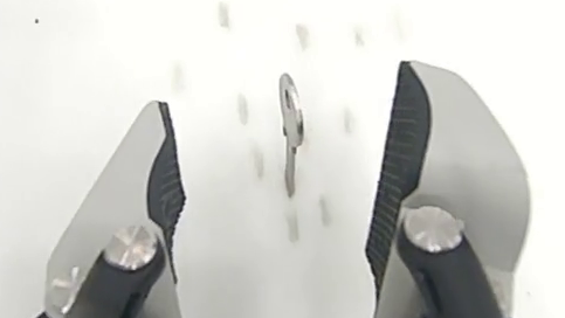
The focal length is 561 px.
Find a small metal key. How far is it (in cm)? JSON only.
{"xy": [293, 132], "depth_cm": 16.6}
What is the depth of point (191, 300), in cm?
15.3
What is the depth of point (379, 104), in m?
0.170
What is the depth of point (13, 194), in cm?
15.9
